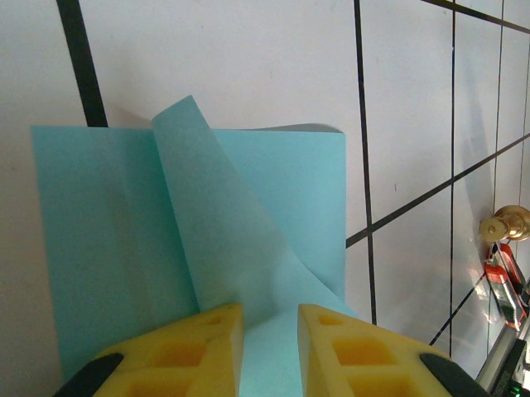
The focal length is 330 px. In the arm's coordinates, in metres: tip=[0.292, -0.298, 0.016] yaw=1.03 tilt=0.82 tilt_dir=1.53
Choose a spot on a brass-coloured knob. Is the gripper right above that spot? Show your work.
Brass-coloured knob: pixel (508, 223)
Where the gripper would land: (259, 314)
Offset right in the picture ≈ 0.255 m
Offset up in the picture ≈ -0.002 m
Picture right, in the arm's axes = (cos(yaw), sin(yaw)) = (cos(1.03), sin(1.03)) = (0.515, 0.857)
Picture up, in the arm's axes = (-sin(yaw), cos(yaw)) = (-0.857, 0.515)
Move = offset right · picture right + offset up · picture up = 0.255 · (0.515, 0.857) + (-0.002) · (-0.857, 0.515) = (0.133, 0.218) m
Target = tip + move = (0.292, -0.298) + (0.133, 0.218) = (0.425, -0.080) m
Distance to move = √(0.133² + 0.218²) = 0.255 m
Lined up (within 0.02 m)? 0.255 ≥ 0.02, so no
